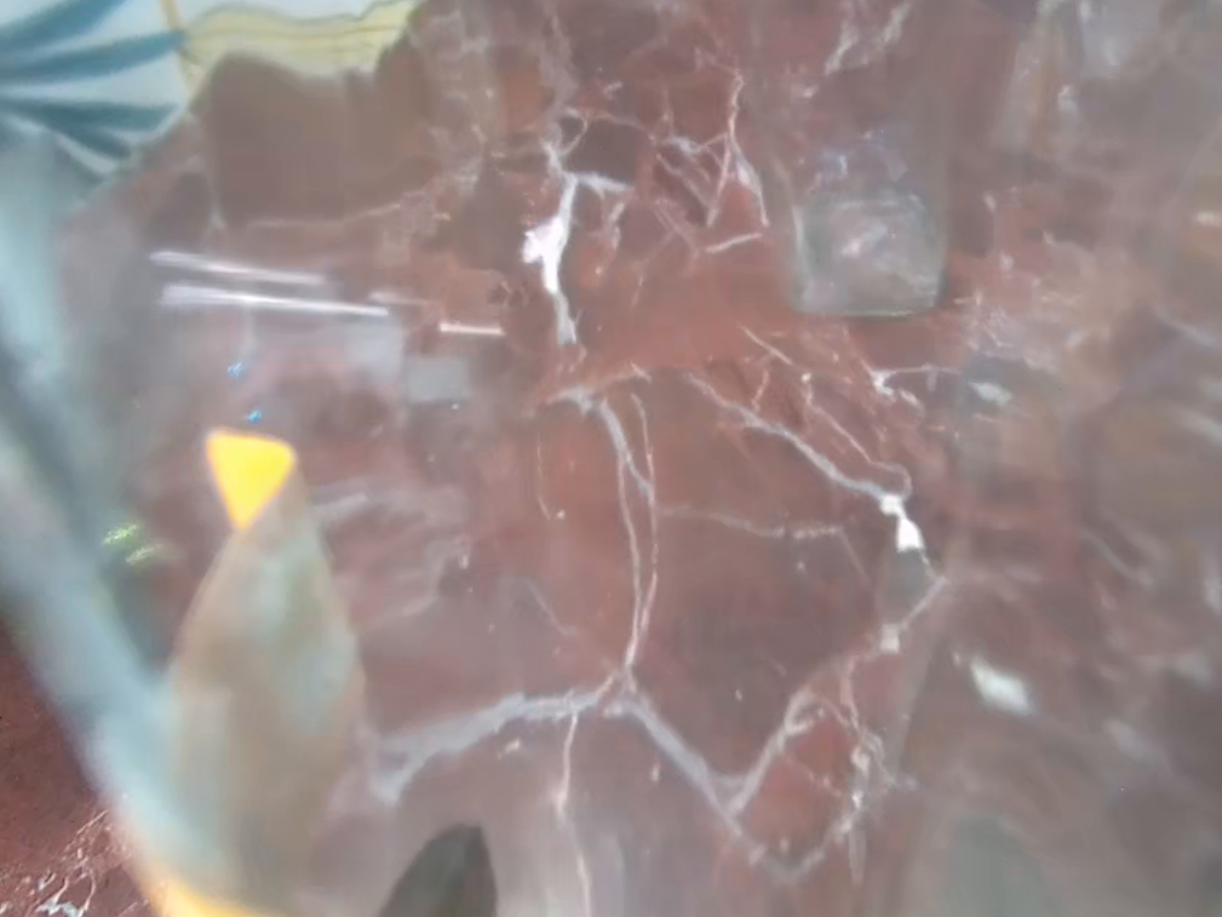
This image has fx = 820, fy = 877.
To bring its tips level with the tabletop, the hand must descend 142 millimeters.
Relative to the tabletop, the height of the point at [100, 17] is 38 millimeters.
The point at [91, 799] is 0 millimeters above the tabletop.
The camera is 248 millimeters above the tabletop.
